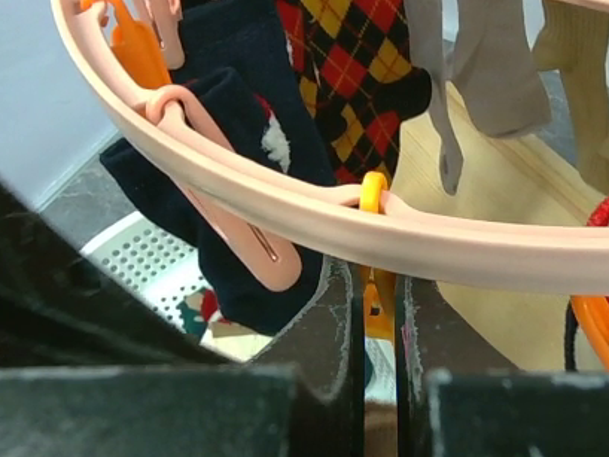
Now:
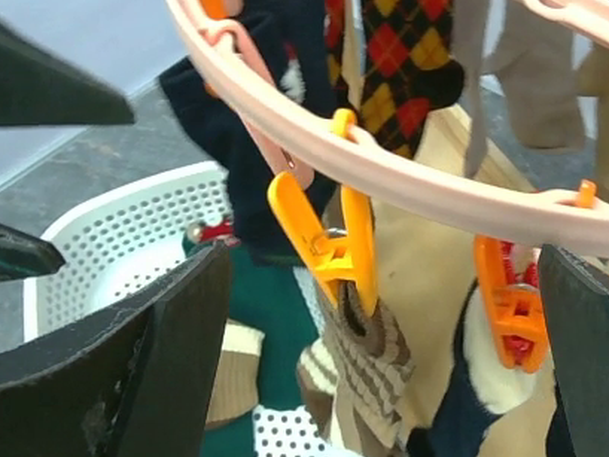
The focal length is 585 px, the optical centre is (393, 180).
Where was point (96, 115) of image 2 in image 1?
moved
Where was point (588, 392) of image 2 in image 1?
on the gripper
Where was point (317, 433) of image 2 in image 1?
hidden
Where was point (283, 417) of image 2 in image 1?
hidden
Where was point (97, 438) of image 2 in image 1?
on the gripper
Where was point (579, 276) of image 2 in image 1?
on the gripper
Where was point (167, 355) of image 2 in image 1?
on the gripper
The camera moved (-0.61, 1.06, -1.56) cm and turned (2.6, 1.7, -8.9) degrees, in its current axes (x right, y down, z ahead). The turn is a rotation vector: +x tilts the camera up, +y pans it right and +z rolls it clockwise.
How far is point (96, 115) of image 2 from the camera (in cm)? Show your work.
Match in image 1: it moved, so can't triangulate
Depth by eye ≈ 22.5 cm
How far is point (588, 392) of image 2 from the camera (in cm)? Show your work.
Match in image 1: it moves with the camera, so can't triangulate
Depth by eye ≈ 11.3 cm
